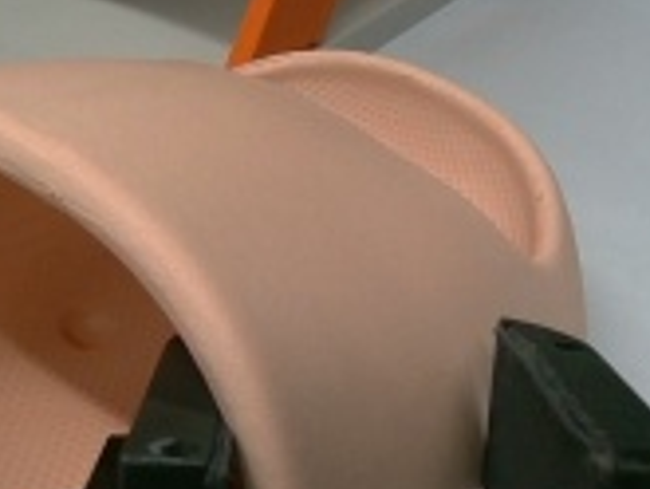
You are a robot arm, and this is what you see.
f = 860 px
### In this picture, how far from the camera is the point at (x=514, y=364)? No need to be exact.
8 cm

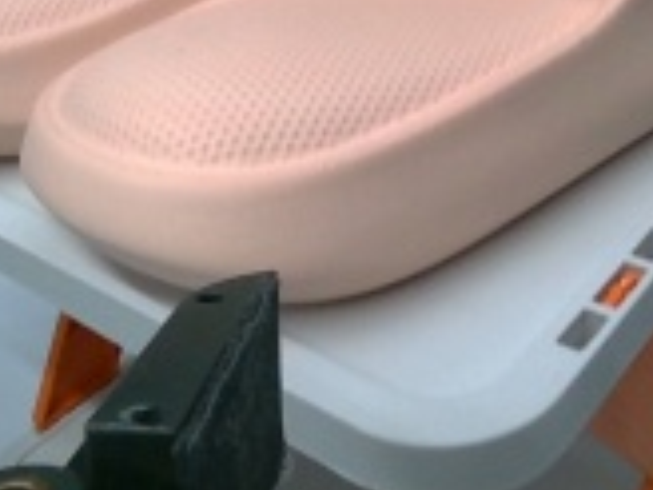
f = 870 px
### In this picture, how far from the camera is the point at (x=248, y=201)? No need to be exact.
13 cm

